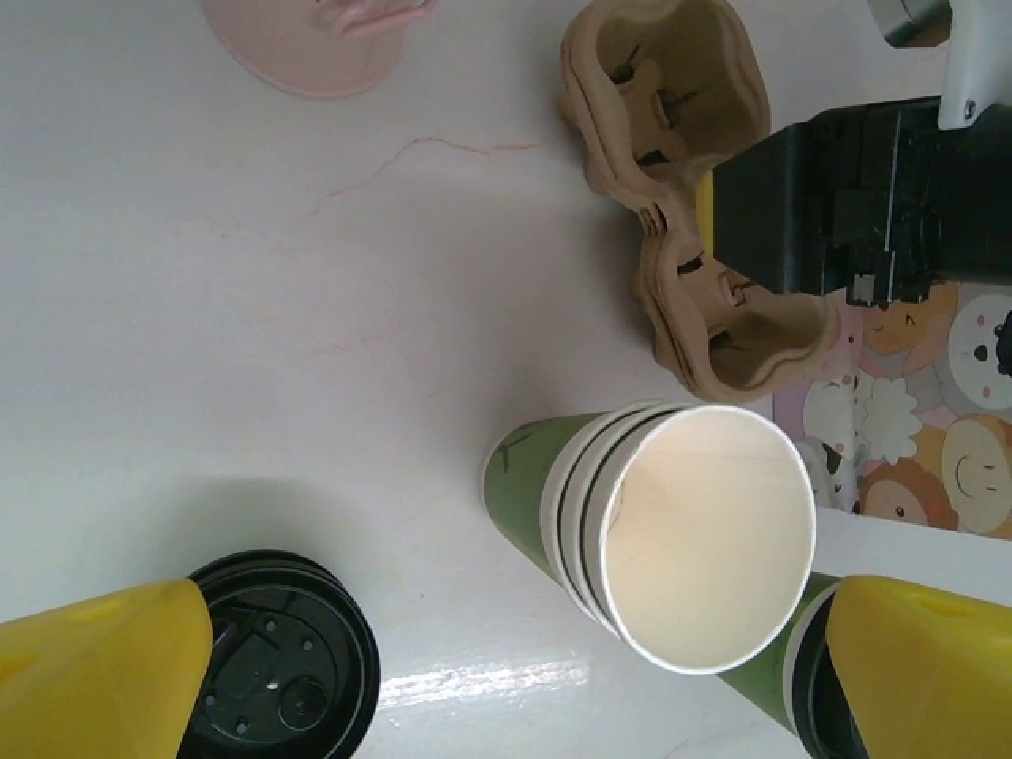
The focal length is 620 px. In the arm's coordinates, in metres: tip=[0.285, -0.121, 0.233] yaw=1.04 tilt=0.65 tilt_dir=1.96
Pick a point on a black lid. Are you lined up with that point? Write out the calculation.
Black lid: at (290, 688)
Spot straight below the gripper: (323, 479)
Error right in the picture ≈ -0.018 m
Error up in the picture ≈ -0.082 m
Picture right, in the arm's axes = (cos(yaw), sin(yaw)) = (cos(1.04), sin(1.04)) = (0.506, 0.862)
Picture up, in the arm's axes = (-sin(yaw), cos(yaw)) = (-0.862, 0.506)
Move = error right × picture right + error up × picture up = -0.018 × (0.506, 0.862) + (-0.082) × (-0.862, 0.506) = (0.062, -0.057) m
Target = tip + move = (0.285, -0.121) + (0.062, -0.057) = (0.347, -0.178) m
Length of the move = √(0.062² + (-0.057)²) = 0.084 m
Lined up (within 0.02 m)? 0.084 ≥ 0.02, so no
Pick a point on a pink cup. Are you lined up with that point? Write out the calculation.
Pink cup: at (318, 48)
Spot straight below the gripper: (323, 479)
Error right in the picture ≈ -0.009 m
Error up in the picture ≈ 0.183 m
Picture right, in the arm's axes = (cos(yaw), sin(yaw)) = (cos(1.04), sin(1.04)) = (0.506, 0.862)
Picture up, in the arm's axes = (-sin(yaw), cos(yaw)) = (-0.862, 0.506)
Move = error right × picture right + error up × picture up = -0.009 × (0.506, 0.862) + 0.183 × (-0.862, 0.506) = (-0.162, 0.085) m
Target = tip + move = (0.285, -0.121) + (-0.162, 0.085) = (0.123, -0.036) m
Length of the move = √((-0.162)² + 0.085²) = 0.183 m
Lined up (within 0.02 m)? 0.183 ≥ 0.02, so no
